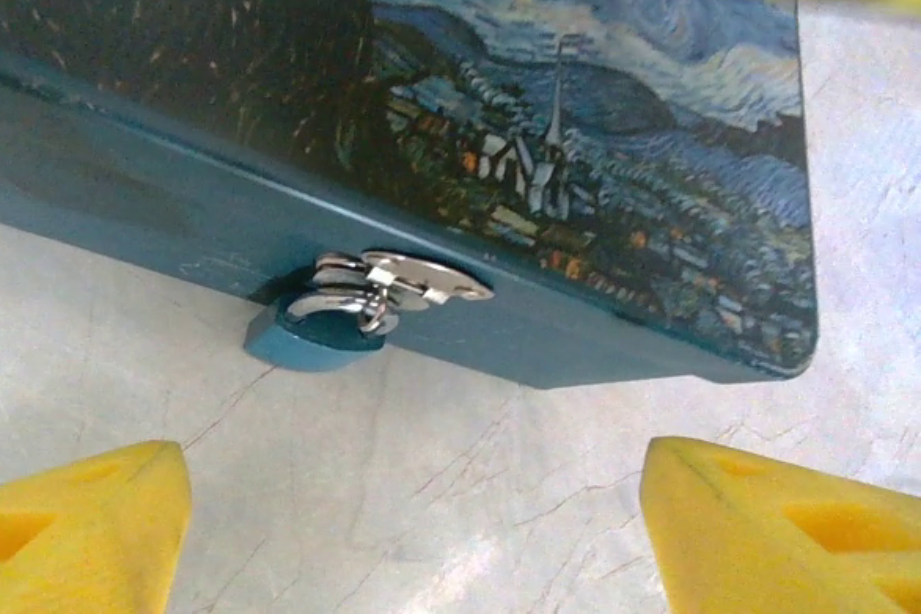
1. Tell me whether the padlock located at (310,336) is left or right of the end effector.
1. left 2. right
1
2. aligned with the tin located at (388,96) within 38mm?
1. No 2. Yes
1
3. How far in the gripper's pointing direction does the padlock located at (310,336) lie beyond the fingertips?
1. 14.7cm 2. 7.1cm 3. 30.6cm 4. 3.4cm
4
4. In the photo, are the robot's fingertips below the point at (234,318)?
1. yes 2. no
1
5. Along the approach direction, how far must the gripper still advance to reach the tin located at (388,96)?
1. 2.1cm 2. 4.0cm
1
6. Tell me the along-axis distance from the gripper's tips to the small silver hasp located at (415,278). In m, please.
0.017m
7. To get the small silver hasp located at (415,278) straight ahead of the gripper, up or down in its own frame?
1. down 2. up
2
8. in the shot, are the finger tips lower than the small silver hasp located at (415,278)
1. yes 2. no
1
